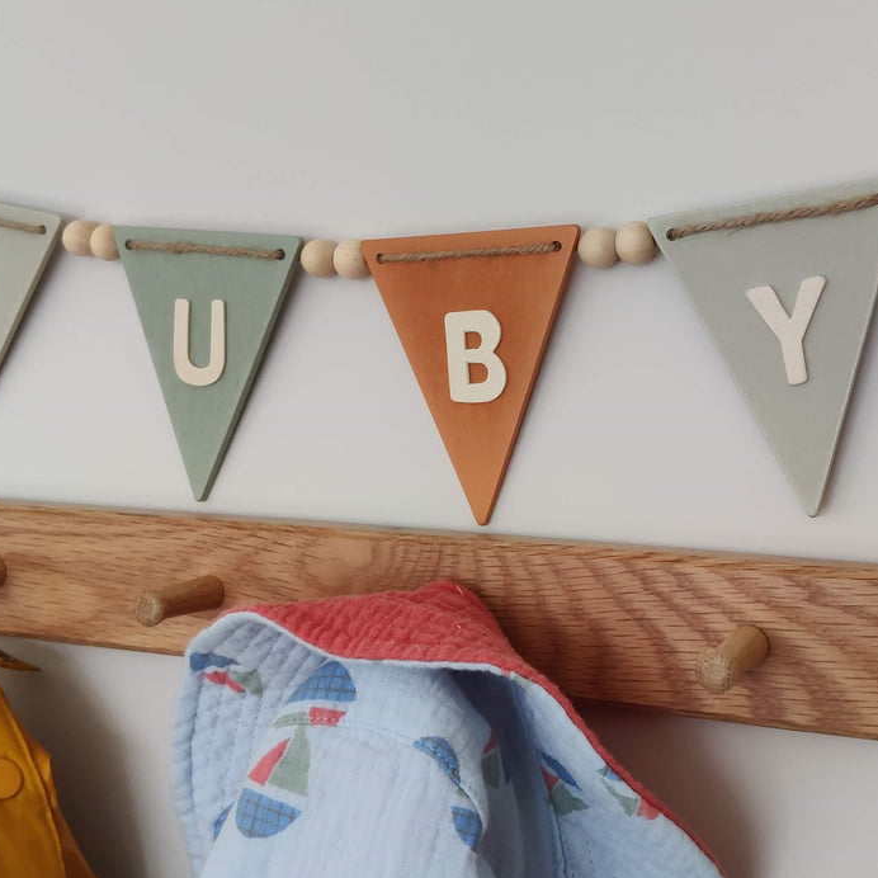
distance from pixel 648,88 to the wooden peg rail at 608,618 (m): 0.241
distance from pixel 194,47 to the white wooden letter at 789,322 (m): 0.362
distance from pixel 514,366 to pixel 876,400 (m): 0.167
the wooden peg rail at 608,618 distance to camera (m): 0.692
viewer distance to the white wooden letter at 789,322 (m): 0.656
pixel 194,47/pixel 876,400 closer to camera: pixel 876,400
